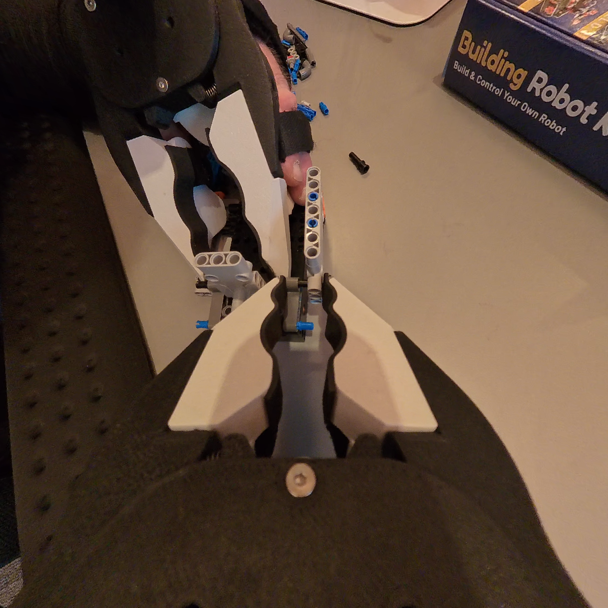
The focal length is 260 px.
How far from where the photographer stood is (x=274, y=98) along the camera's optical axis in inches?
4.67

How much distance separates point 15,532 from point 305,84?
539mm

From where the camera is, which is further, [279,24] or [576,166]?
[279,24]

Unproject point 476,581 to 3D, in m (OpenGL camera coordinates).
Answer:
(0.026, -0.042, -0.038)

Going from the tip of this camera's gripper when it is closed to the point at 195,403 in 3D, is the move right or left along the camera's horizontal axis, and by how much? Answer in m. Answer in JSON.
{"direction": "left", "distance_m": 0.029}

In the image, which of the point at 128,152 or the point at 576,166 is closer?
the point at 128,152

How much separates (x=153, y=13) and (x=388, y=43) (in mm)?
268

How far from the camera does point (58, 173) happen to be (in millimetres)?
254

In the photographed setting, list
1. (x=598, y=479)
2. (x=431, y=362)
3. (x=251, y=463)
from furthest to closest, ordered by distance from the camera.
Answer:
1. (x=598, y=479)
2. (x=431, y=362)
3. (x=251, y=463)

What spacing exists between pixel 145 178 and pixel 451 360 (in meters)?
0.21

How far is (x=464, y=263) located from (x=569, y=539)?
0.15 meters

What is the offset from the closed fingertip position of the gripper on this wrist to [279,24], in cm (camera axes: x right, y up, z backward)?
(-3.1, 33.2, -16.5)

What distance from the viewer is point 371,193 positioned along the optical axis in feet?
0.69

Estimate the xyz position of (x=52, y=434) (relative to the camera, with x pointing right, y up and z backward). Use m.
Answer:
(-0.162, -0.084, -0.164)

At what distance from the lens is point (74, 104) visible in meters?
0.28

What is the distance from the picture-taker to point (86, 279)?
0.20 meters

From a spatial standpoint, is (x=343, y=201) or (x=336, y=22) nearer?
(x=343, y=201)

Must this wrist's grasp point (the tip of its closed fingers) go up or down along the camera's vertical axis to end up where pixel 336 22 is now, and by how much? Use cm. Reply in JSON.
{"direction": "up", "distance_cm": 31.5}

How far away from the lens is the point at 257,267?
0.17 metres

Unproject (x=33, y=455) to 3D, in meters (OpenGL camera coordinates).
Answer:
(-0.171, -0.096, -0.161)

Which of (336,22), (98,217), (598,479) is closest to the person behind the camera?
(598,479)

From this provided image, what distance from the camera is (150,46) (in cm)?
11.8

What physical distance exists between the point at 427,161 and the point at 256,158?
16.0 cm

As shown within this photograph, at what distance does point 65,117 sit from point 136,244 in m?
0.21

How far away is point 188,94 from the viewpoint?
129 mm

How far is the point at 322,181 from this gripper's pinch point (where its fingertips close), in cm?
12.0

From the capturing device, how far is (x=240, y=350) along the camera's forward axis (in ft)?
0.28
